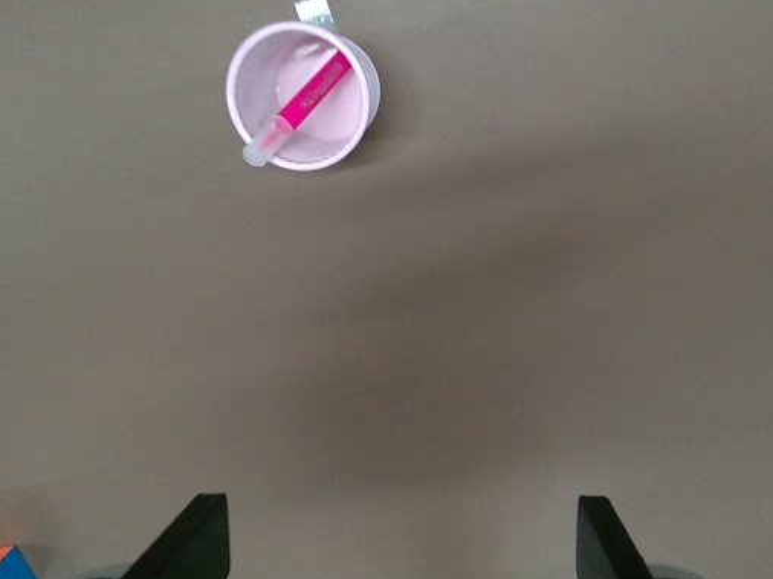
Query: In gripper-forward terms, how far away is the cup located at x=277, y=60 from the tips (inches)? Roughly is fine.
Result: For the fingertips to be even with the cup located at x=277, y=60, the arm must advance 11 in.
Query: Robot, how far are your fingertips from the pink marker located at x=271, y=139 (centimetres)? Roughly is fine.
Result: The Euclidean distance from the gripper fingertips to the pink marker located at x=271, y=139 is 28 cm.
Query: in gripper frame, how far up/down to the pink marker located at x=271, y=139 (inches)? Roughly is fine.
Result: The up/down offset of the pink marker located at x=271, y=139 from the tool axis, in the gripper frame, is 5 in up.
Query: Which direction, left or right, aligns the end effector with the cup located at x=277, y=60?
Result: Measured against the claw, the cup located at x=277, y=60 lies left.
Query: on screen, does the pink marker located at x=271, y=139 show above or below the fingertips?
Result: In the photo, the pink marker located at x=271, y=139 is above the fingertips.
